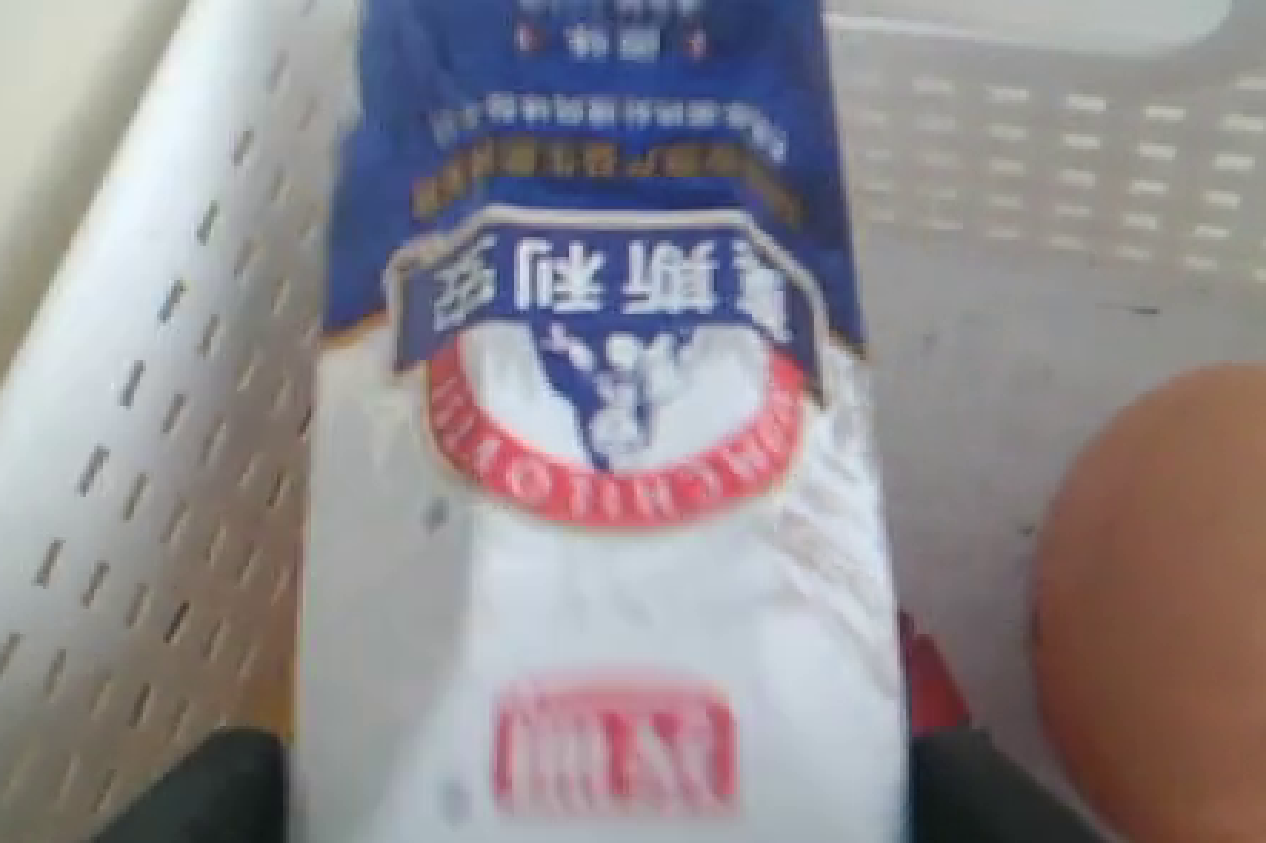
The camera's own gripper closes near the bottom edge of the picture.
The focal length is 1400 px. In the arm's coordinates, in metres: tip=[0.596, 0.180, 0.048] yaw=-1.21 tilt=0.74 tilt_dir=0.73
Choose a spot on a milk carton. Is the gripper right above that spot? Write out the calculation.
Milk carton: pixel (592, 470)
Going straight down, the gripper lands at: (603, 838)
Error right in the picture ~ 0.005 m
Error up in the picture ~ 0.026 m
Picture right, in the arm's axes = (cos(yaw), sin(yaw)) = (cos(-1.21), sin(-1.21)) = (0.353, -0.936)
Picture up, in the arm's axes = (-sin(yaw), cos(yaw)) = (0.936, 0.353)
Move = error right * picture right + error up * picture up = 0.005 * (0.353, -0.936) + 0.026 * (0.936, 0.353) = (0.026, 0.004) m
Goal = tip + move = (0.596, 0.180) + (0.026, 0.004) = (0.622, 0.184) m
Distance to move = sqrt(0.026**2 + 0.004**2) = 0.026 m
Lined up (within 0.02 m)? 0.026 >= 0.02, so no
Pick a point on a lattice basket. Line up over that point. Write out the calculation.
Lattice basket: pixel (107, 555)
Going straight down, the gripper lands at: (603, 838)
Error right in the picture ~ -0.056 m
Error up in the picture ~ 0.029 m
Picture right, in the arm's axes = (cos(yaw), sin(yaw)) = (cos(-1.21), sin(-1.21)) = (0.353, -0.936)
Picture up, in the arm's axes = (-sin(yaw), cos(yaw)) = (0.936, 0.353)
Move = error right * picture right + error up * picture up = -0.056 * (0.353, -0.936) + 0.029 * (0.936, 0.353) = (0.007, 0.063) m
Goal = tip + move = (0.596, 0.180) + (0.007, 0.063) = (0.603, 0.243) m
Distance to move = sqrt(0.007**2 + 0.063**2) = 0.063 m
Lined up before moving (within 0.02 m)? 0.063 >= 0.02, so no
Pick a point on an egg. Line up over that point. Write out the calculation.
Egg: pixel (1235, 612)
Going straight down, the gripper lands at: (603, 838)
Error right in the picture ~ 0.056 m
Error up in the picture ~ 0.025 m
Picture right, in the arm's axes = (cos(yaw), sin(yaw)) = (cos(-1.21), sin(-1.21)) = (0.353, -0.936)
Picture up, in the arm's axes = (-sin(yaw), cos(yaw)) = (0.936, 0.353)
Move = error right * picture right + error up * picture up = 0.056 * (0.353, -0.936) + 0.025 * (0.936, 0.353) = (0.043, -0.044) m
Goal = tip + move = (0.596, 0.180) + (0.043, -0.044) = (0.639, 0.136) m
Distance to move = sqrt(0.043**2 + (-0.044)**2) = 0.062 m
Lined up before moving (within 0.02 m)? 0.062 >= 0.02, so no
